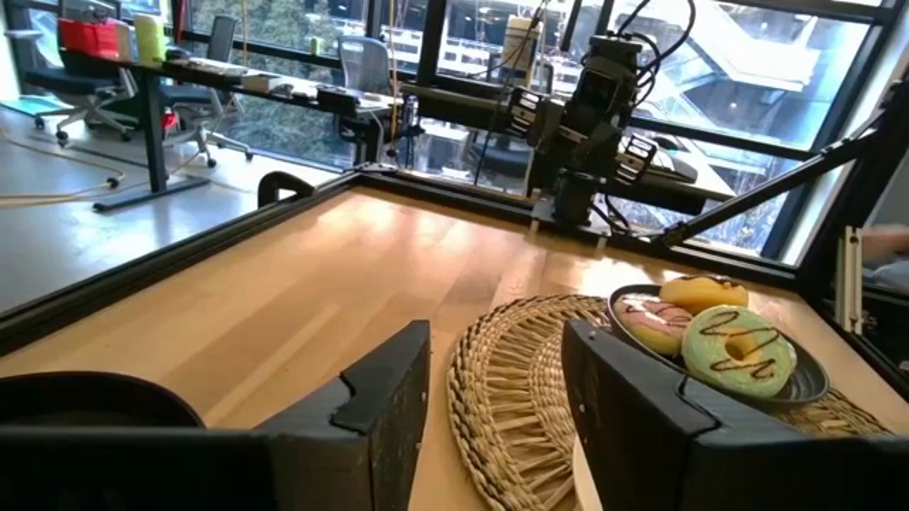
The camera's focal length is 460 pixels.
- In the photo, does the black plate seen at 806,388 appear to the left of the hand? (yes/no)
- no
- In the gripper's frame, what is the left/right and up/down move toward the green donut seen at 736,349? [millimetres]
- 222 mm right, 146 mm down
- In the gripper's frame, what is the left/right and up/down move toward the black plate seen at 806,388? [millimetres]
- 287 mm right, 181 mm down
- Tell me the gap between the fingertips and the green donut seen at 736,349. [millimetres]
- 357 mm
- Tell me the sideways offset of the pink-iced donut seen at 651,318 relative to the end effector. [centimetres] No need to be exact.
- 17 cm right
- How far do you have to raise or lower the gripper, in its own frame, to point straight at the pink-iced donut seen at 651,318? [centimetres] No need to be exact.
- 14 cm down
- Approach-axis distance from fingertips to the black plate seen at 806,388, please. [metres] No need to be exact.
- 0.23 m
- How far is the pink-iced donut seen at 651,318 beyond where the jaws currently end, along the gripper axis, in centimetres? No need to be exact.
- 28 cm
